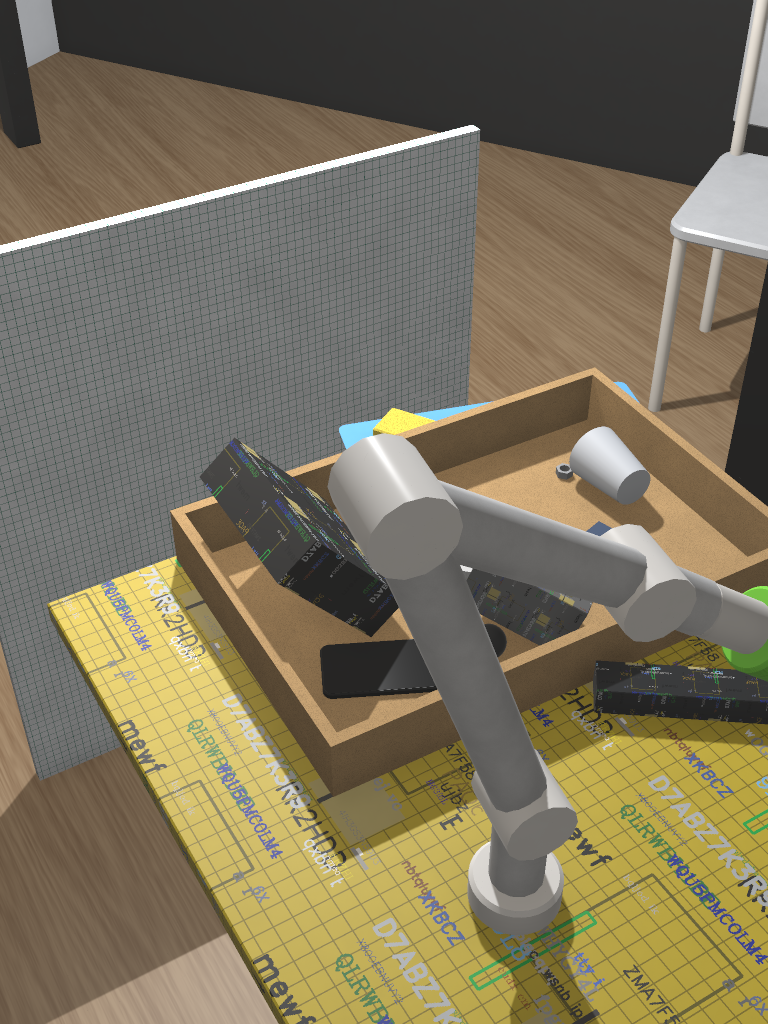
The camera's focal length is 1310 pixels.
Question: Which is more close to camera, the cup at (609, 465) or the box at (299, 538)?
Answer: The box

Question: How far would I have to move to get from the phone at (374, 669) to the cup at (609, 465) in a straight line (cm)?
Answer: 41 centimeters

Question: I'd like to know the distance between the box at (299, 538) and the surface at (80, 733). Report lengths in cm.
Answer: 98 centimeters

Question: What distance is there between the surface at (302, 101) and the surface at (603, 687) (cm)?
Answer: 337 centimeters

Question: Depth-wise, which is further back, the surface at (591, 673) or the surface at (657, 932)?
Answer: The surface at (591, 673)

